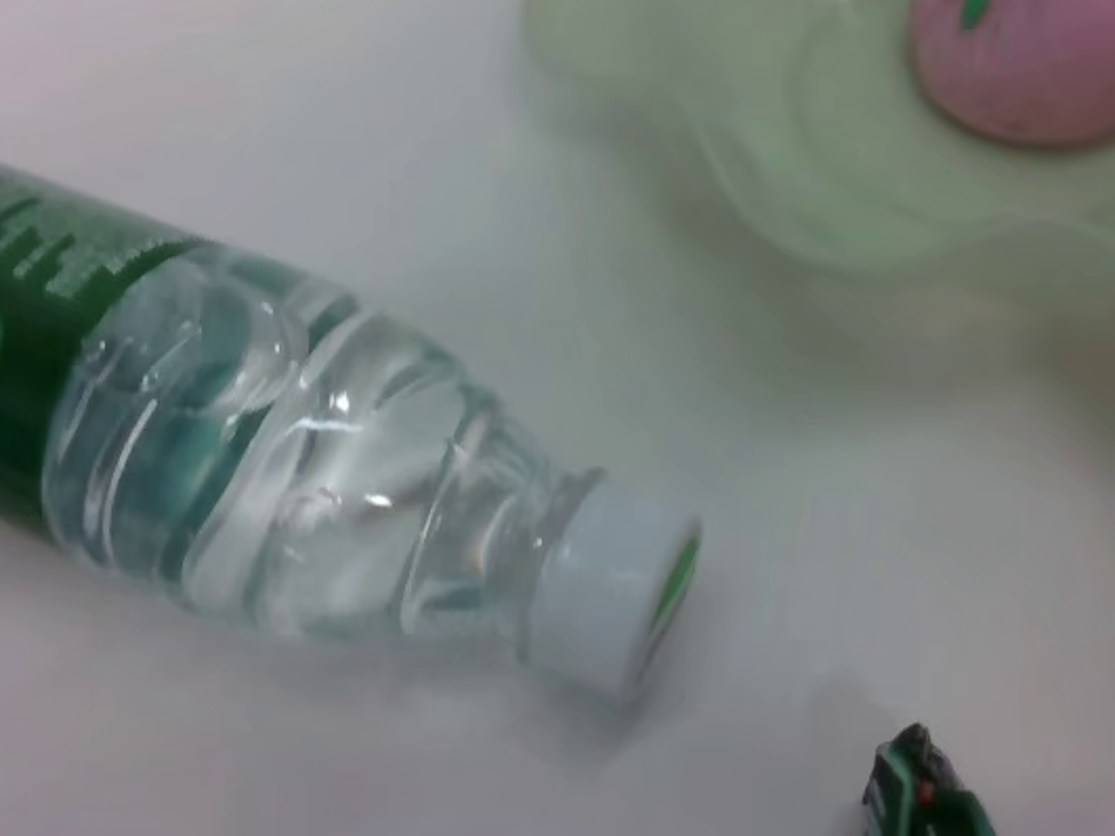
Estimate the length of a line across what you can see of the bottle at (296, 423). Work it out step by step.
Real size ≈ 5.5 cm
Edges: (228, 613), (344, 293)
Size in the image = √((344 - 228)² + (613 - 293)²) = 340 px
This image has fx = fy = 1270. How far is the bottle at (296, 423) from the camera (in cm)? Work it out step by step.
Distance = focal length · real size / size in the image = 1270 · 5.5 / 340 = 20.5 cm
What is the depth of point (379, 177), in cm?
30.4
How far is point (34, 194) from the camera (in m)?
0.225
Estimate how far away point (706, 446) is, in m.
0.256
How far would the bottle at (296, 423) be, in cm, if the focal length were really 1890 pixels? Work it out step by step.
Distance = focal length · real size / size in the image = 1890 · 5.5 / 340 = 30.6 cm
